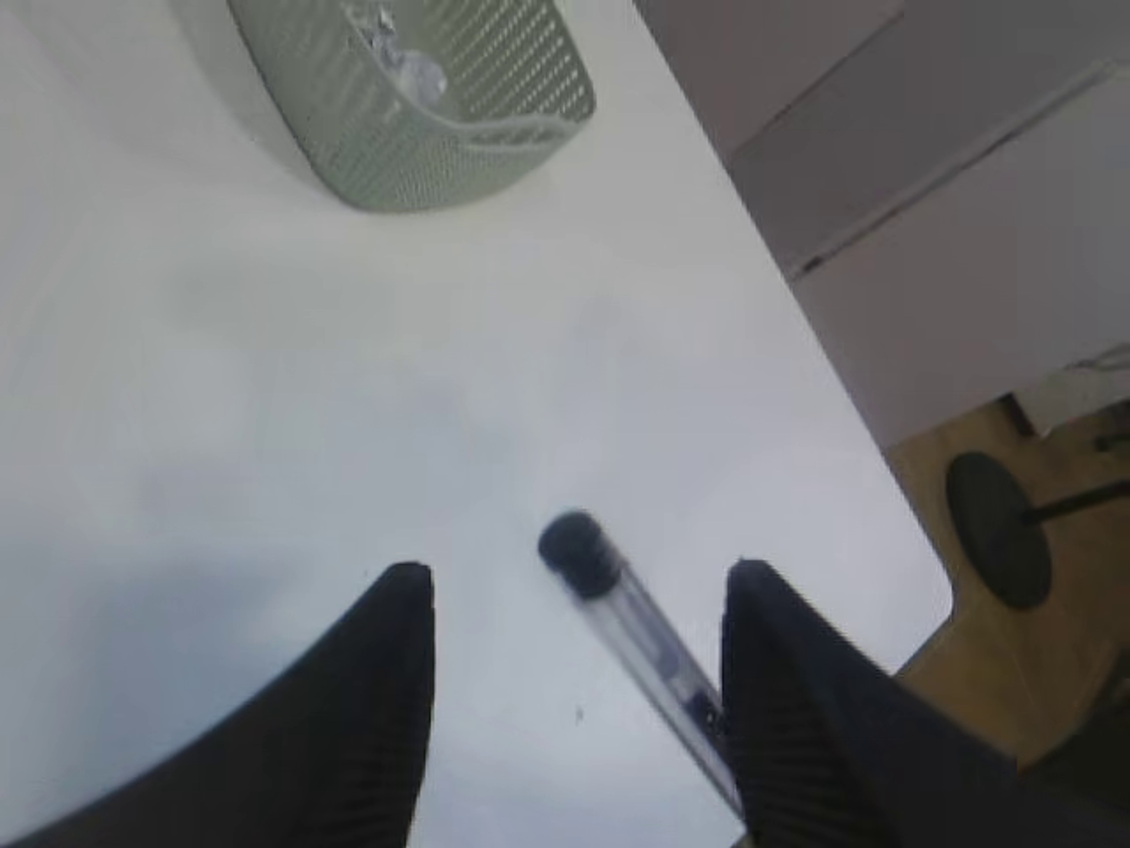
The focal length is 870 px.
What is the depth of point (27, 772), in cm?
28.3
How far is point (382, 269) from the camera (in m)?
0.465
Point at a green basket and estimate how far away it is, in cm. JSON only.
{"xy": [519, 98], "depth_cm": 52.8}
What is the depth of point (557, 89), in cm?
51.0
